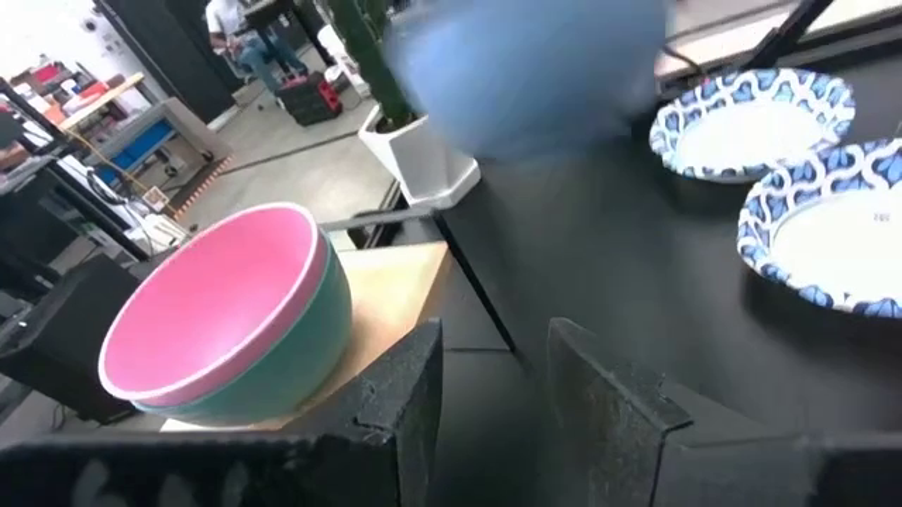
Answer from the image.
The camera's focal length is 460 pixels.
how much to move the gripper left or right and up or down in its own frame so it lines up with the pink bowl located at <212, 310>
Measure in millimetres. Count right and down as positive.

[-191, 96]

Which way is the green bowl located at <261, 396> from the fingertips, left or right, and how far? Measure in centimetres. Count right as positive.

-11.9

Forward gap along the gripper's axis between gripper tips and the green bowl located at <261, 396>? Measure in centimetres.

11.6

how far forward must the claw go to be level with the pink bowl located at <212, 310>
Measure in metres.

0.206

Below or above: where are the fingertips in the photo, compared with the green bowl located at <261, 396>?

above

